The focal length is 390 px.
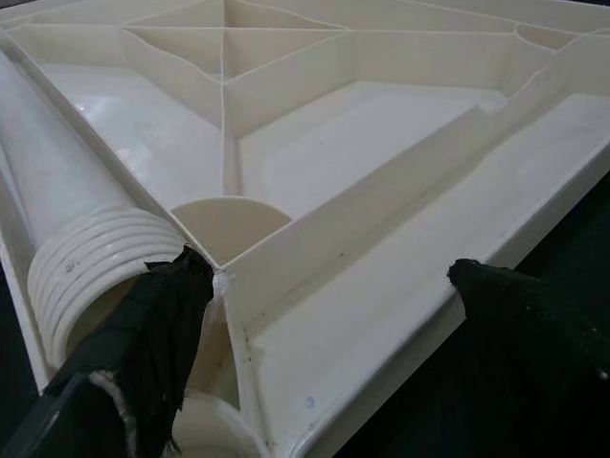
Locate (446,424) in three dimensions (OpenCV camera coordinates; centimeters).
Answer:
(3.8, 5.2, 10.3)

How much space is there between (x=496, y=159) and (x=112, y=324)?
15.9 centimetres

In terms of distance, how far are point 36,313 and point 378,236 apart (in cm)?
10.4

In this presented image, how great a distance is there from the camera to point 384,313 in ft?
0.381

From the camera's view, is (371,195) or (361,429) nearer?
(361,429)

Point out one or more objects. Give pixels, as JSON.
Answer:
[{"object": "empty corner socket", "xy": [223, 224]}]

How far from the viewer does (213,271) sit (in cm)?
9.9

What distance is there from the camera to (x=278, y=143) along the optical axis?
19.8cm

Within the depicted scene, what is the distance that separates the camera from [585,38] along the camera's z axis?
0.187 m

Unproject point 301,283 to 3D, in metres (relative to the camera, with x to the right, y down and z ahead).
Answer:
(-0.002, 0.018, 0.127)

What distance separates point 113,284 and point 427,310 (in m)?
0.079

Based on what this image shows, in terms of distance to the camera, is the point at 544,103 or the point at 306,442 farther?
the point at 544,103

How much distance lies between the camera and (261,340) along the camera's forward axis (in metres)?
0.114

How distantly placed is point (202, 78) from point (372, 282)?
148mm

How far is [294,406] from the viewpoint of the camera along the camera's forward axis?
97 mm

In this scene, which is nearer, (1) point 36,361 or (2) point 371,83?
(1) point 36,361

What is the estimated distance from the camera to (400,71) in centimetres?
23.1

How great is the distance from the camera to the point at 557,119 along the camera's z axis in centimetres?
18.2
